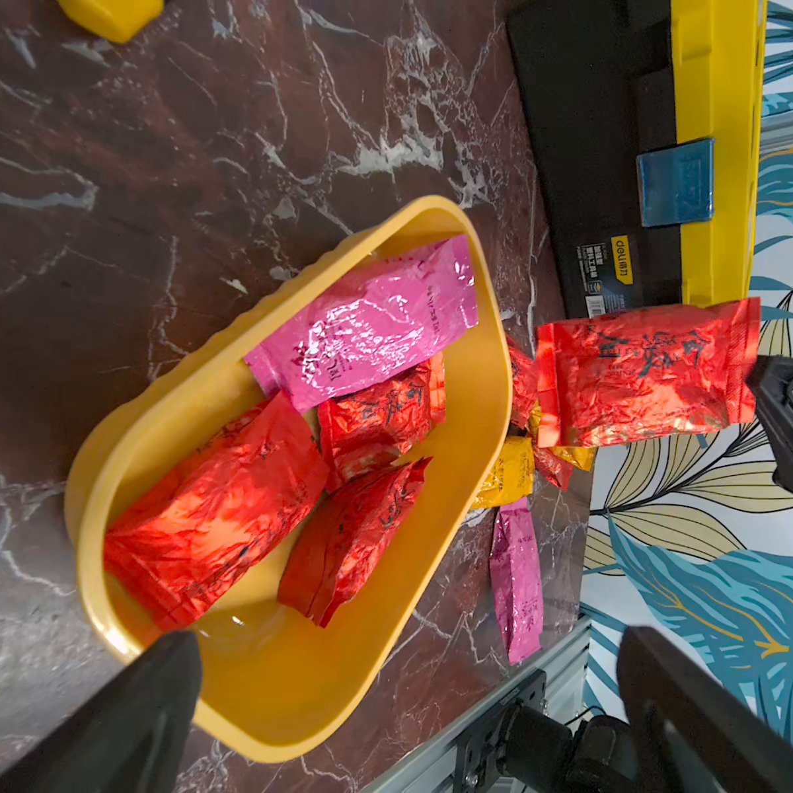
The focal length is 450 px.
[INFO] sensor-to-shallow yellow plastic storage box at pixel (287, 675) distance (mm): 214
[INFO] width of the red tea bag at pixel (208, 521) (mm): 54
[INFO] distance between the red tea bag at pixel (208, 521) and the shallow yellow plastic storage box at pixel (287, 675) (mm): 86
